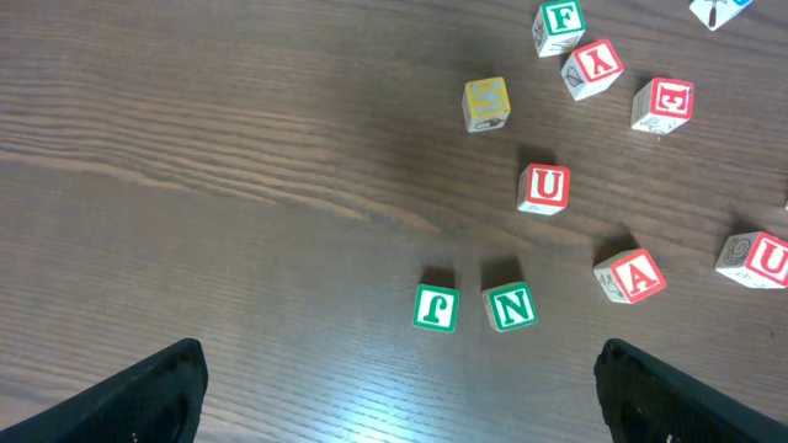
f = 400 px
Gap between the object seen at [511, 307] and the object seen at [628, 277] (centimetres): 5.6 cm
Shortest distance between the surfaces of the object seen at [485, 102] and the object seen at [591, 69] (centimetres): 5.5 cm
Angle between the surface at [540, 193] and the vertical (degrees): 89°
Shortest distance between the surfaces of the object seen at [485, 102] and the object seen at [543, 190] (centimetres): 4.2 cm
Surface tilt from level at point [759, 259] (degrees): 1°
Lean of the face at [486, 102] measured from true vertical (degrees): 86°
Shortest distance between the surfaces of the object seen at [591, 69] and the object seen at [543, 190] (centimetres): 6.6 cm
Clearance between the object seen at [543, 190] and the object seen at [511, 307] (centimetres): 5.7 cm
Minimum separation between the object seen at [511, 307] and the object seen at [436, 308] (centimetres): 2.0 cm
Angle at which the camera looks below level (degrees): 80°
